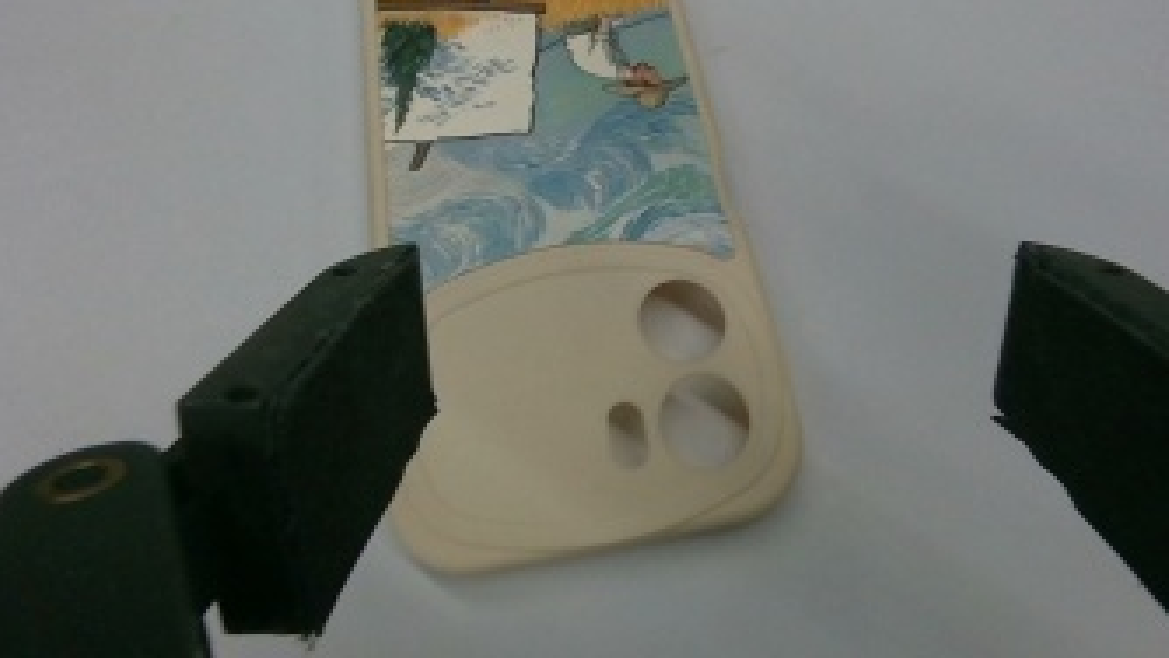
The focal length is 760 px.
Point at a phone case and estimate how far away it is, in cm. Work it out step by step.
Position in the image: (575, 253)
Edge pixels: (376, 244), (739, 218)
Size in pixels = √((739 - 376)² + (244 - 218)²) = 364 px
Actual size ≈ 8.1 cm
Distance = focal length × actual size / size in pixels = 760 × 8.1 / 364 = 16.9 cm
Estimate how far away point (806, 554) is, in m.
0.154
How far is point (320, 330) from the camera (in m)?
0.074
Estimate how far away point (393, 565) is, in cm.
14.7
